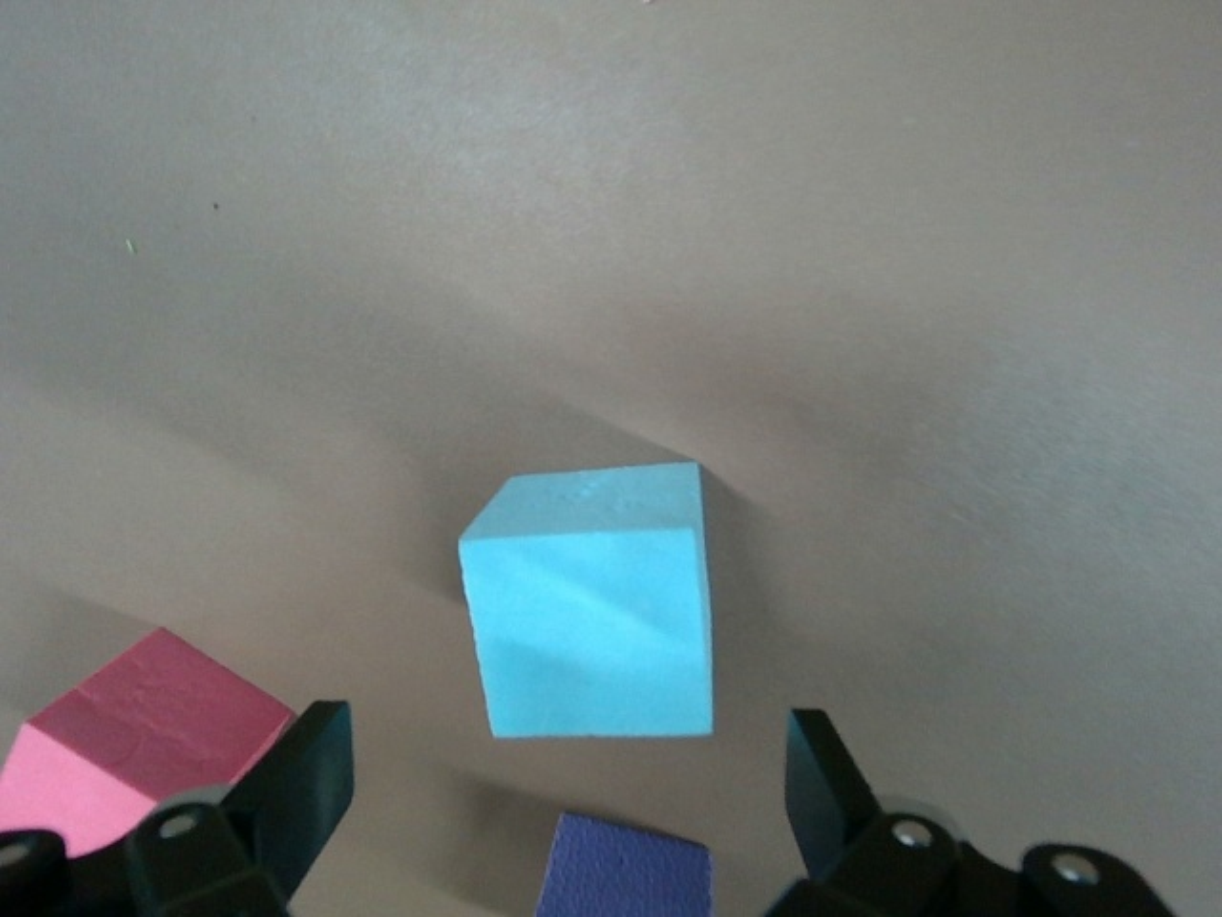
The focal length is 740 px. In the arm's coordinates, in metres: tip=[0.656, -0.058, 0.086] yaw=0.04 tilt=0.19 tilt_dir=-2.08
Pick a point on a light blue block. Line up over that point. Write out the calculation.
Light blue block: pixel (583, 562)
Going straight down, the gripper lands at: (589, 675)
Gap right in the image ≈ -0.001 m
Gap up in the image ≈ 0.031 m
Image right, in the arm's axes = (cos(yaw), sin(yaw)) = (cos(0.04), sin(0.04)) = (0.999, 0.040)
Image up, in the arm's axes = (-sin(yaw), cos(yaw)) = (-0.040, 0.999)
Move = gap right * image right + gap up * image up = -0.001 * (0.999, 0.040) + 0.031 * (-0.040, 0.999) = (-0.002, 0.031) m
Goal = tip + move = (0.656, -0.058) + (-0.002, 0.031) = (0.654, -0.027) m
Distance to move = sqrt((-0.002)^2 + 0.031^2) = 0.031 m
Lined up already (within 0.02 m)? 0.031 >= 0.02, so no
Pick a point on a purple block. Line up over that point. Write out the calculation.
Purple block: pixel (608, 870)
Going straight down, the gripper lands at: (589, 675)
Gap right in the image ≈ -0.002 m
Gap up in the image ≈ -0.099 m
Image right, in the arm's axes = (cos(yaw), sin(yaw)) = (cos(0.04), sin(0.04)) = (0.999, 0.040)
Image up, in the arm's axes = (-sin(yaw), cos(yaw)) = (-0.040, 0.999)
Move = gap right * image right + gap up * image up = -0.002 * (0.999, 0.040) + (-0.099) * (-0.040, 0.999) = (0.002, -0.099) m
Goal = tip + move = (0.656, -0.058) + (0.002, -0.099) = (0.658, -0.157) m
Distance to move = sqrt(0.002^2 + (-0.099)^2) = 0.099 m
Lined up already (within 0.02 m)? 0.099 >= 0.02, so no
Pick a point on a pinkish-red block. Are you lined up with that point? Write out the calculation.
Pinkish-red block: pixel (163, 725)
Going straight down, the gripper lands at: (589, 675)
Gap right in the image ≈ -0.149 m
Gap up in the image ≈ -0.040 m
Image right, in the arm's axes = (cos(yaw), sin(yaw)) = (cos(0.04), sin(0.04)) = (0.999, 0.040)
Image up, in the arm's axes = (-sin(yaw), cos(yaw)) = (-0.040, 0.999)
Move = gap right * image right + gap up * image up = -0.149 * (0.999, 0.040) + (-0.040) * (-0.040, 0.999) = (-0.147, -0.046) m
Goal = tip + move = (0.656, -0.058) + (-0.147, -0.046) = (0.509, -0.104) m
Distance to move = sqrt((-0.147)^2 + (-0.046)^2) = 0.154 m
Lined up (within 0.02 m)? 0.154 >= 0.02, so no
